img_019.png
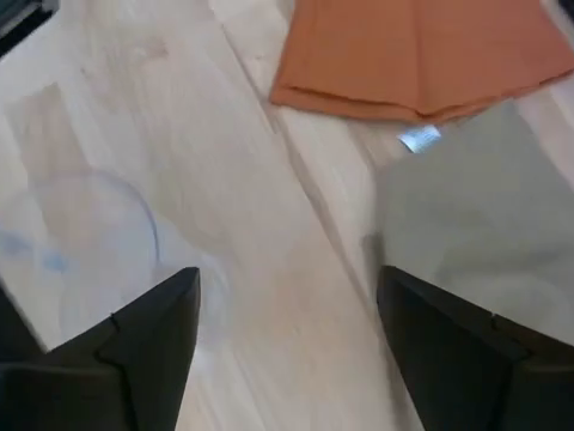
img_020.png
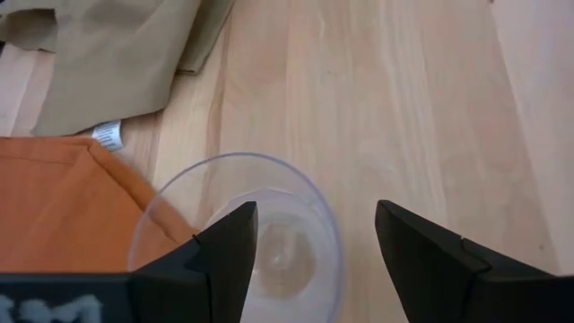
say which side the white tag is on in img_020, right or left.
left
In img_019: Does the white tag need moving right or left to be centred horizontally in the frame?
left
